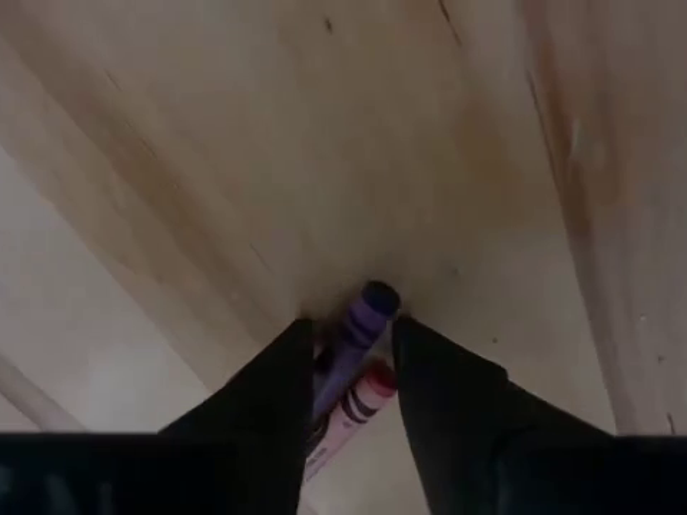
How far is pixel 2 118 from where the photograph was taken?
0.265 feet

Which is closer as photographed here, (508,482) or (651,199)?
(508,482)

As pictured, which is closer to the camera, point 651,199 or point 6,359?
point 651,199

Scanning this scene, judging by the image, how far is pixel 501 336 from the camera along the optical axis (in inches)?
4.23

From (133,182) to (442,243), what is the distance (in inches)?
2.40

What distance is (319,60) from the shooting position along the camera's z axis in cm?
7.8

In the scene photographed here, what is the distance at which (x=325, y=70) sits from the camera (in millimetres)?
79

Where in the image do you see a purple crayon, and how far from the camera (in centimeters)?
(362, 328), 9.9 centimeters

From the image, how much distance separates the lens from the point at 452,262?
0.096m

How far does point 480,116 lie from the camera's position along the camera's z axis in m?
0.083

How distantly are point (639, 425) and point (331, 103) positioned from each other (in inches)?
4.45

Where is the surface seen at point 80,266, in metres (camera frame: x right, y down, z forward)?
(-0.056, 0.002, 0.096)

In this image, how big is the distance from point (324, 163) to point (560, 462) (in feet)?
0.192

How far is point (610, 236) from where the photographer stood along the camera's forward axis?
9.4 cm

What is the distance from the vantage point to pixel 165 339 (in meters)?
0.107

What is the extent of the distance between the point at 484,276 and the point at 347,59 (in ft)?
0.170

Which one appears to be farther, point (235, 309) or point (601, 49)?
point (235, 309)

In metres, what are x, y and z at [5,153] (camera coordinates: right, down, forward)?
(-0.064, -0.020, 0.084)

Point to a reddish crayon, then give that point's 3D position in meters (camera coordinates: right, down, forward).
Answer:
[354,408], at (0.002, 0.036, 0.111)
